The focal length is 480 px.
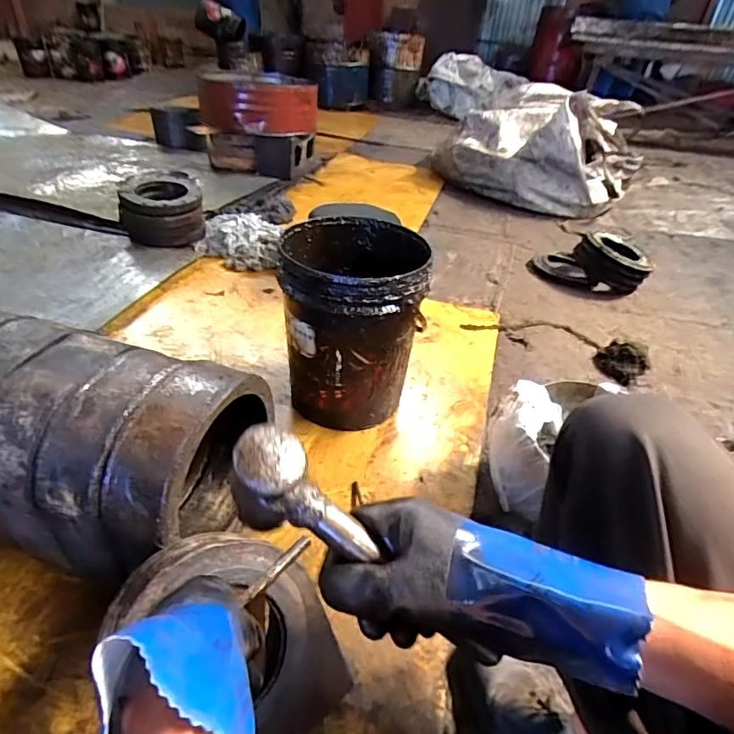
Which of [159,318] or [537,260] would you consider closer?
[159,318]

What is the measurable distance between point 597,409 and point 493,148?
7.762 ft

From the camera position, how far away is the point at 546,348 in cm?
138.2

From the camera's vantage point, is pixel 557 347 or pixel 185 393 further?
pixel 557 347

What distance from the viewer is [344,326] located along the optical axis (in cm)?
86.9

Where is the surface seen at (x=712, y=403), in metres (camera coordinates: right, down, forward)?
(0.902, 0.096, 1.249)

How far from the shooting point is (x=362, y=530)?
333 millimetres

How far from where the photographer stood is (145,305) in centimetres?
136.3

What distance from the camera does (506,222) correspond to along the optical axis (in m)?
2.19

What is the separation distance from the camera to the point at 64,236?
64.74 inches

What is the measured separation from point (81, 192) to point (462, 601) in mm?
2312

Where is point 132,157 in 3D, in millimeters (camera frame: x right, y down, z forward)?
(-1187, -1058, 2417)

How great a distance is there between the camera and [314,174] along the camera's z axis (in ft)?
8.51

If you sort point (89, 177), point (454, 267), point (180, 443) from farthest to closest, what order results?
point (89, 177), point (454, 267), point (180, 443)

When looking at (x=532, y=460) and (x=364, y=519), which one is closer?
(x=364, y=519)

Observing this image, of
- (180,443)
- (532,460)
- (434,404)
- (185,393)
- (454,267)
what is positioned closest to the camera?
(180,443)

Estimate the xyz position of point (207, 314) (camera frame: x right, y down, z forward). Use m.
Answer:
(-0.454, -0.149, 1.362)

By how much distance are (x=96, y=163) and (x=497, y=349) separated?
6.854 feet

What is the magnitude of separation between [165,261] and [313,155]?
4.924 ft

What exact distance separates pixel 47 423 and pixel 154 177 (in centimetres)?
133.3

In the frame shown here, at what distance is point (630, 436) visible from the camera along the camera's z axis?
377mm

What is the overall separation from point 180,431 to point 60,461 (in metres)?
0.16

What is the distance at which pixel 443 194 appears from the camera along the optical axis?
240.3cm
